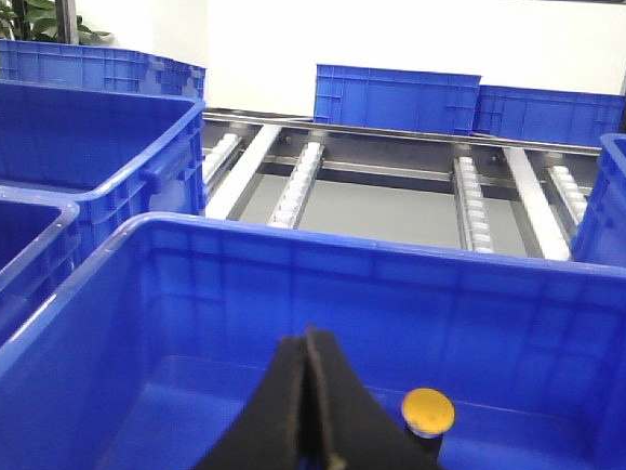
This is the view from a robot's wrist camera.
Judging by eye, the point at (483, 183) is 1.062 meters from the camera.
The distance between the lens and the point at (197, 164) is 0.743 meters.
Depth comparison of the point at (582, 128) and the point at (209, 285): the farther is the point at (582, 128).
